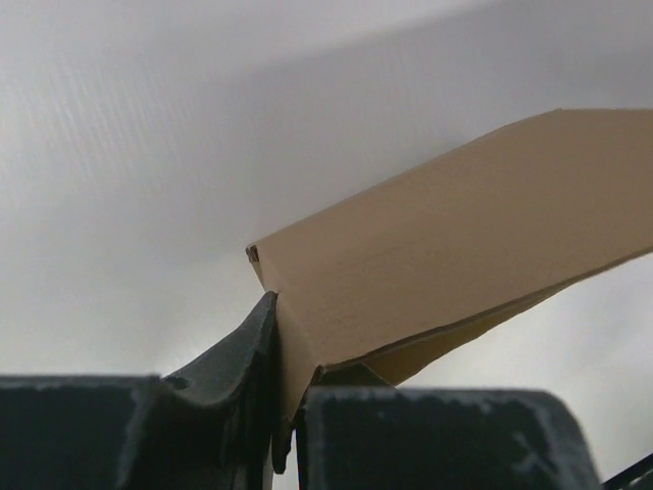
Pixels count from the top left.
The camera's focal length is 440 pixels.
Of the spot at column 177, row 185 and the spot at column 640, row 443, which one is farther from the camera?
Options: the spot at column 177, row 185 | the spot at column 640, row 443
the spot at column 640, row 443
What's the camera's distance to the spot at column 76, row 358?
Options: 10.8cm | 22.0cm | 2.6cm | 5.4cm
22.0cm
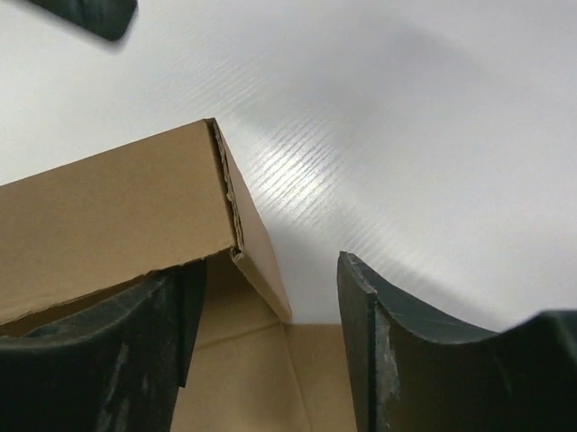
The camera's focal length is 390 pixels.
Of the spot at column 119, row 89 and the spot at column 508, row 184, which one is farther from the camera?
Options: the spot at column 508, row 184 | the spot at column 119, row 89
the spot at column 119, row 89
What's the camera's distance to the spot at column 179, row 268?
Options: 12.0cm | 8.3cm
12.0cm
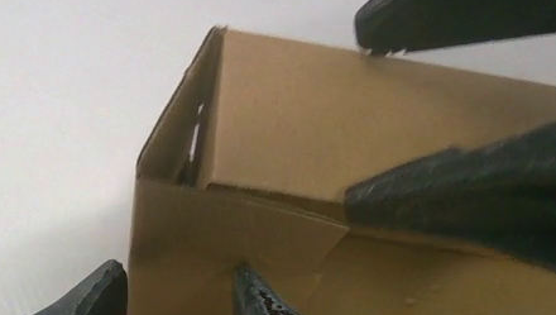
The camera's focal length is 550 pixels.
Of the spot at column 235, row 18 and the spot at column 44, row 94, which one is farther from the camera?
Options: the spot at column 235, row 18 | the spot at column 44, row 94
the spot at column 235, row 18
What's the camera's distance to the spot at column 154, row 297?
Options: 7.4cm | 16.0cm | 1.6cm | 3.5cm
16.0cm
